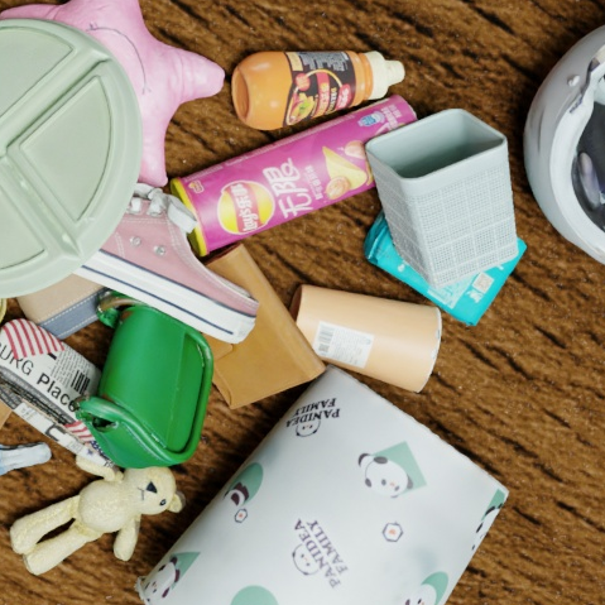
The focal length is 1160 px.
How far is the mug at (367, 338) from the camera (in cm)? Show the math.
Edges: (291, 312), (441, 337)
Actual size parallel to the image plane ≈ 13.4 cm
Size in pixels = √((441 - 291)² + (337 - 312)²) = 152 px
Distance from the camera = focal length · actual size / size in pixels = 1160 · 13.4 / 152 = 102.3 cm
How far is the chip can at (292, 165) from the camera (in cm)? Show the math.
Edges: (187, 206), (416, 115)
Actual size parallel to the image plane ≈ 21.1 cm
Size in pixels = √((416 - 187)² + (206 - 115)²) = 246 px
Distance from the camera = focal length · actual size / size in pixels = 1160 · 21.1 / 246 = 99.5 cm
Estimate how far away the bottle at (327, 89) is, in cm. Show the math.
Edges: (232, 81), (403, 78)
Actual size parallel to the image plane ≈ 14.7 cm
Size in pixels = √((403 - 232)² + (81 - 78)²) = 171 px
Distance from the camera = focal length · actual size / size in pixels = 1160 · 14.7 / 171 = 99.7 cm
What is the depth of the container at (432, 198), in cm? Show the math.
Edges: (423, 118), (480, 272)
Actual size parallel to the image plane ≈ 13.3 cm
Size in pixels = √((480 - 423)² + (272 - 118)²) = 164 px
Distance from the camera = focal length · actual size / size in pixels = 1160 · 13.3 / 164 = 94.1 cm
